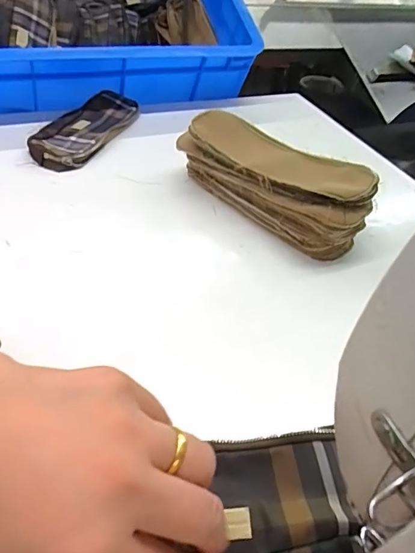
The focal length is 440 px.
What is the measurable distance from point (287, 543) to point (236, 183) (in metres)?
0.31

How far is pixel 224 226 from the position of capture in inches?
16.87

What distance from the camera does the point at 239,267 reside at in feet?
1.32

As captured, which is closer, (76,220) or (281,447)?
(281,447)

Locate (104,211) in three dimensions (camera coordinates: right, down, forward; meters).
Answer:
(-0.101, -0.064, 0.430)

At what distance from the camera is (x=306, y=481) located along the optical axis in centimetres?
24.6

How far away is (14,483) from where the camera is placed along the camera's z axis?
154 mm

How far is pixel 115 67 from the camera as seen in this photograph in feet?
1.84

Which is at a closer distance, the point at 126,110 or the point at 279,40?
the point at 126,110

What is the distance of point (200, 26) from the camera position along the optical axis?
71.4 centimetres

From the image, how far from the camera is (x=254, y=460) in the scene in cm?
25.4

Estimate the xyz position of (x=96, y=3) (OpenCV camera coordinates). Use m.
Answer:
(-0.170, -0.418, 0.670)

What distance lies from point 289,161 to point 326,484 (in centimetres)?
29.7

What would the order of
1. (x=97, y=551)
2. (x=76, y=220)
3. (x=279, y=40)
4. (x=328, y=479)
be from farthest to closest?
(x=279, y=40), (x=76, y=220), (x=328, y=479), (x=97, y=551)

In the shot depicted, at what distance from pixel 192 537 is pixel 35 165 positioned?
0.42m

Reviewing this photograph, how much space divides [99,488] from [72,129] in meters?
0.47

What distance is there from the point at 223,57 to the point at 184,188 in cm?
24.2

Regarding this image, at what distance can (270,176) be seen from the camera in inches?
16.20

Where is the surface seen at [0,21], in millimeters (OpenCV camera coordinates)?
(-277, -342, 587)

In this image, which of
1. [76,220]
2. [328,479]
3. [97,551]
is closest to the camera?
[97,551]

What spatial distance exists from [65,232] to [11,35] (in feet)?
1.22

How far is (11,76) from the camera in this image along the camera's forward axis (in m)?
0.52
